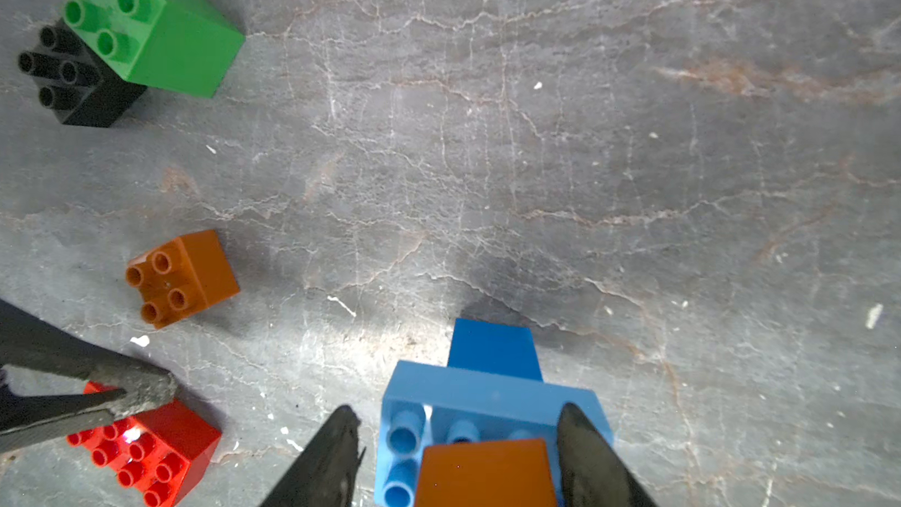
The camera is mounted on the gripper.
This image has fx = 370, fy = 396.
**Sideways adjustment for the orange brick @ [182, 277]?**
Something like 12.1 cm to the left.

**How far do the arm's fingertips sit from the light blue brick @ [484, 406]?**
The gap is 1.2 cm.

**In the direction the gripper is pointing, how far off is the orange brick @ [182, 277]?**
6.9 cm in the pointing direction.

